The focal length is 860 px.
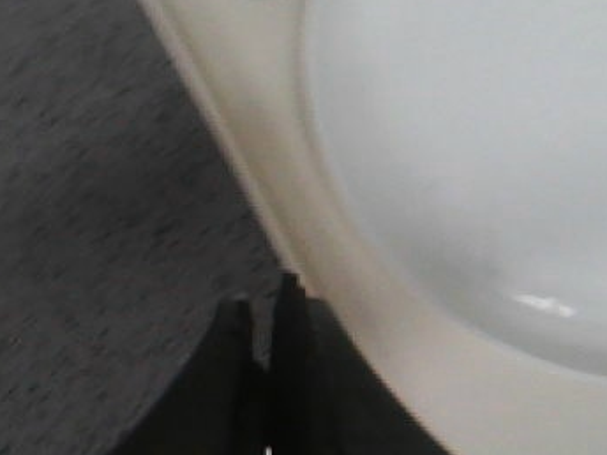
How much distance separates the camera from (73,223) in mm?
272

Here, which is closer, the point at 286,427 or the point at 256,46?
the point at 286,427

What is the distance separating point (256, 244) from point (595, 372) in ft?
0.351

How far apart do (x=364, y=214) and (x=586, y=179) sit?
68mm

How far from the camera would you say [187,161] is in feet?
0.890

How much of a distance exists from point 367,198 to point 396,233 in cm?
1.4

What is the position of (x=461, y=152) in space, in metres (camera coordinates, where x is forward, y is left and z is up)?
(0.265, -0.048, 0.023)

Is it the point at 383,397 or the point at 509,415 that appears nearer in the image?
the point at 383,397

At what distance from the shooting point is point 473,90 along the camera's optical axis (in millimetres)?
265

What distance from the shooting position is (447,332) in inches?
10.42

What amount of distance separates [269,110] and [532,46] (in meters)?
0.083

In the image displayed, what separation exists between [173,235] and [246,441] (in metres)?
0.185

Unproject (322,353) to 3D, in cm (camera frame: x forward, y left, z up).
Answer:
(9.8, -0.2, -1.4)

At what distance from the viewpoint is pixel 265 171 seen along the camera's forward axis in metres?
0.266

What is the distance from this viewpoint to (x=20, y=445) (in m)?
0.270

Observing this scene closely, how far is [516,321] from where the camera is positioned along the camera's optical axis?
26.4 centimetres

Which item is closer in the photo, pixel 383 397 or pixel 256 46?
pixel 383 397

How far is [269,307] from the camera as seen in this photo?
26.8 centimetres

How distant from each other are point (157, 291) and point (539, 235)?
0.386 ft

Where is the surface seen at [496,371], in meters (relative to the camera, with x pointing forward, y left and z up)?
(0.264, -0.057, -0.043)

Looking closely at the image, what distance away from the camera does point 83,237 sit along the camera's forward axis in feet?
0.891
